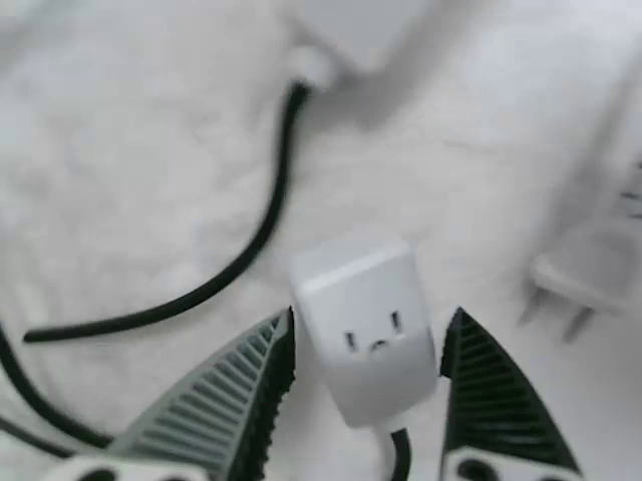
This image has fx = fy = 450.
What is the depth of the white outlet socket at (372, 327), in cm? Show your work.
Actual size ≈ 2.8 cm
Edges: (312, 340), (427, 317)
Size in the image = √((427 − 312)² + (340 − 317)²) = 117 px
Distance from the camera = focal length × actual size / size in the image = 450 × 2.8 / 117 = 10.8 cm
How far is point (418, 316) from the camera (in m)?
0.11
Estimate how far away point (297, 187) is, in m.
0.13
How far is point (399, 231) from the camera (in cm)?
12.8
